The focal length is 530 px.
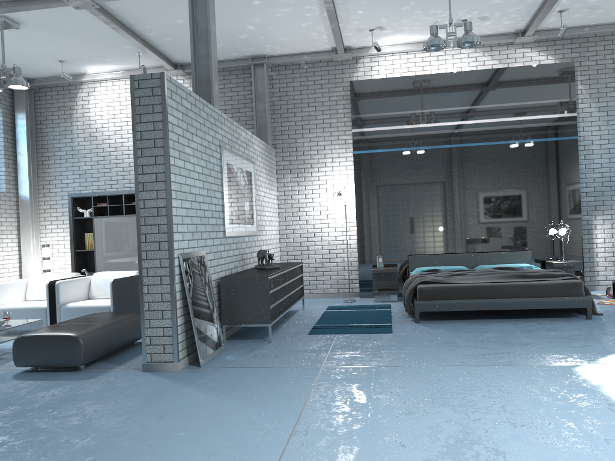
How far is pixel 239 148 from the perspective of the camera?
6692mm

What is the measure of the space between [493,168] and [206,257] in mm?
5071

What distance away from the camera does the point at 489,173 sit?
8.25 m

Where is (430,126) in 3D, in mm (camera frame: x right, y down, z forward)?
(1941, -1629, 8375)

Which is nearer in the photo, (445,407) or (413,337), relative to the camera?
(445,407)

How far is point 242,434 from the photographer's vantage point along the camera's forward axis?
9.72 ft

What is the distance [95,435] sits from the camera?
10.0ft

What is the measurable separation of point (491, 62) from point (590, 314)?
4.38m

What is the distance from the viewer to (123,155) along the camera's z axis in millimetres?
9289

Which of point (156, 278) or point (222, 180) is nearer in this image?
point (156, 278)

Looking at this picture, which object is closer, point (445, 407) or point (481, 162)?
point (445, 407)

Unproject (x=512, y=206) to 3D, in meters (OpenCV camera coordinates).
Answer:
(3.16, -0.37, 8.20)

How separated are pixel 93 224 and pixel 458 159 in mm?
5971

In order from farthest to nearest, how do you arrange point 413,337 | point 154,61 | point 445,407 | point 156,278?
1. point 154,61
2. point 413,337
3. point 156,278
4. point 445,407

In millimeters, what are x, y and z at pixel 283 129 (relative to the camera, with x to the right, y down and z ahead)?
(-405, -1676, 8873)

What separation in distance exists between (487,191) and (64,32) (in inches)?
258

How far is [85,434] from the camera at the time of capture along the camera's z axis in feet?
10.1

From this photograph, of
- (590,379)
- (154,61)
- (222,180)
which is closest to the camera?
(590,379)

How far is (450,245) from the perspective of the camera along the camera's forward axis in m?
8.34

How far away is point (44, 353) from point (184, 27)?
15.7 ft

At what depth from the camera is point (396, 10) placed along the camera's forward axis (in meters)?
7.09

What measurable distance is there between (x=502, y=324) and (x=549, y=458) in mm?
3474

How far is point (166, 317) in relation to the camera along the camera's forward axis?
445 cm
